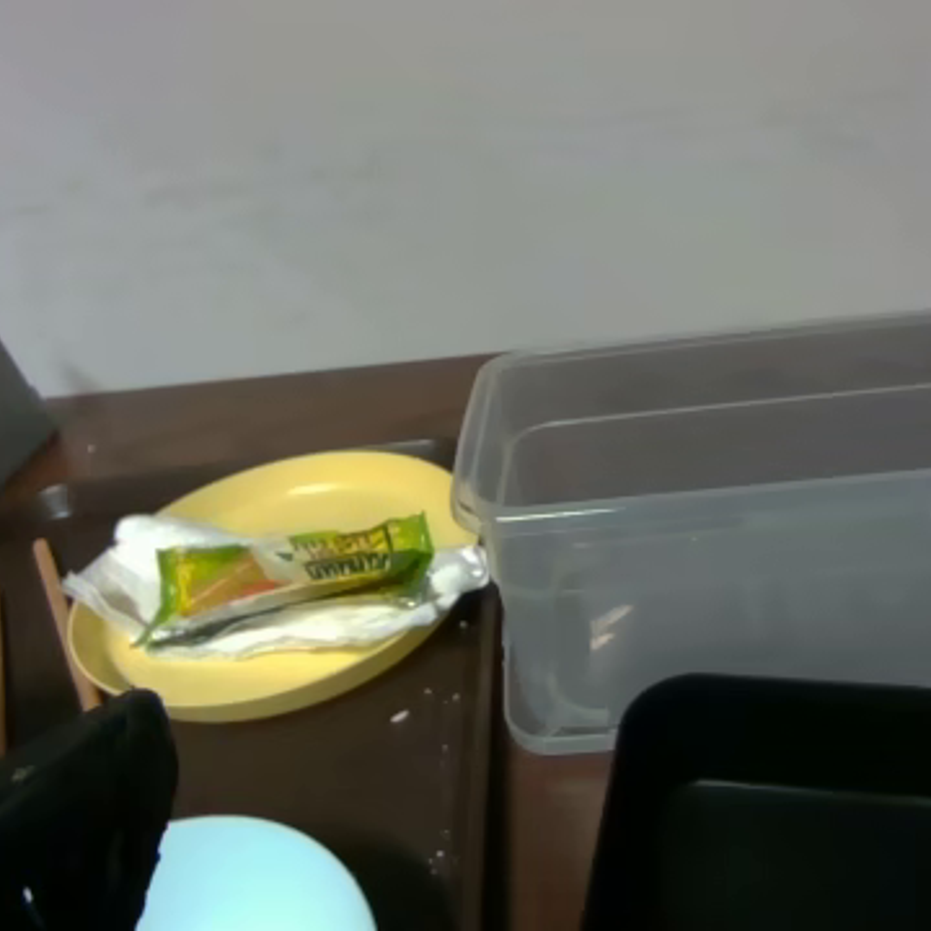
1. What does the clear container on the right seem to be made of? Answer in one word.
Plastic
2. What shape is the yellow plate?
The yellow plate is round.
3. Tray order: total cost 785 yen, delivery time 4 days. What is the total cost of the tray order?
The total cost of the tray order is 785 yen.
4. How close are the fingertips to the black tray @ (844, 802), distance-wise in millimeters? A rough figure will do.
About 213 mm.
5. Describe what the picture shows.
A yellow plate holding a green wrapper and crumpled white material sits on a dark tray, beside a clear bin, with a black container and a pale round object in front.
